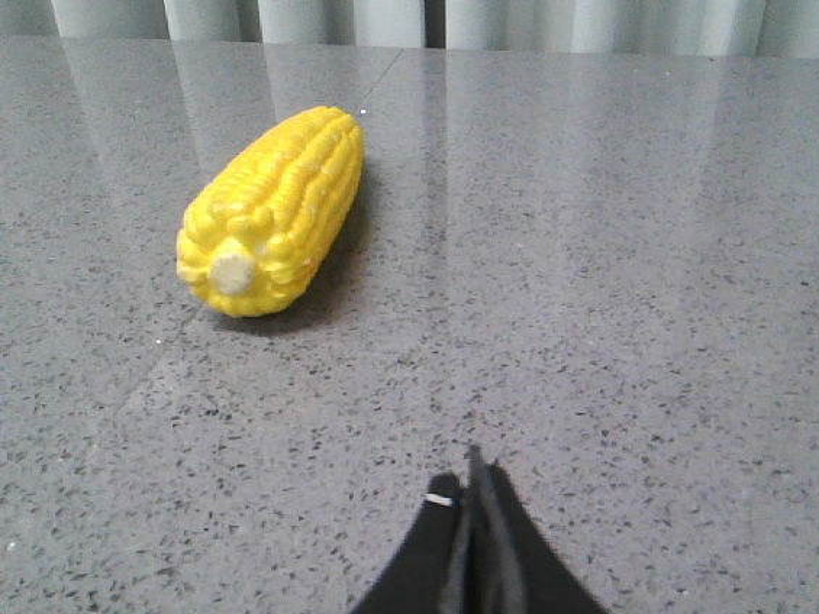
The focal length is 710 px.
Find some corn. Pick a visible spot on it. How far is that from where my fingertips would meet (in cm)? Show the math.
Where the fingertips would meet: at (477, 526), depth ≈ 11.7 cm
Corn: at (273, 210), depth ≈ 24.2 cm
Ahead = object depth - fingertip depth = 24.2 - 11.7 = 12.5 cm
Right of the fingertips ≈ -6.6 cm
Down from the fingertips ≈ -7.3 cm
Straight-line distance = √(ahead² + right² + down²) = √(12.5² + (-6.6)² + (-7.3)²) = 15.9 cm
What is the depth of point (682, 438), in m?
0.21
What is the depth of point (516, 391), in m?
0.23
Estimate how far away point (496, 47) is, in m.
0.67
